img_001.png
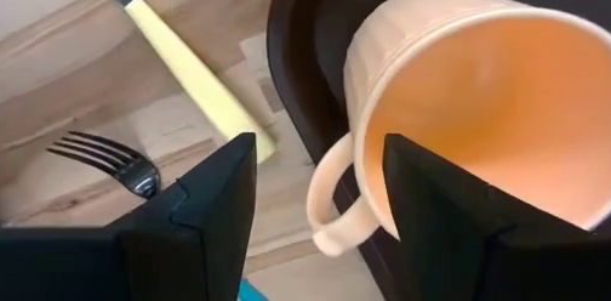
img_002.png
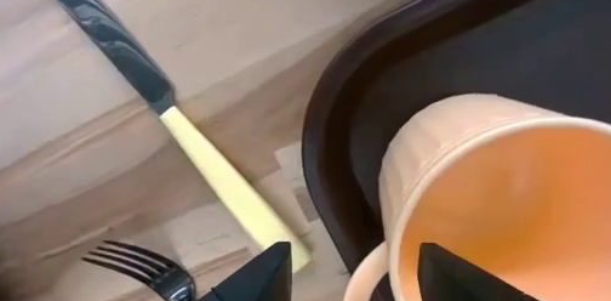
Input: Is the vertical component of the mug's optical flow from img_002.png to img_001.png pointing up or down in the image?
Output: Up.
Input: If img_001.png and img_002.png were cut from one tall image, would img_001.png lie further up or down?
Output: Down.
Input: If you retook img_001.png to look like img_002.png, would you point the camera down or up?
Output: Up.
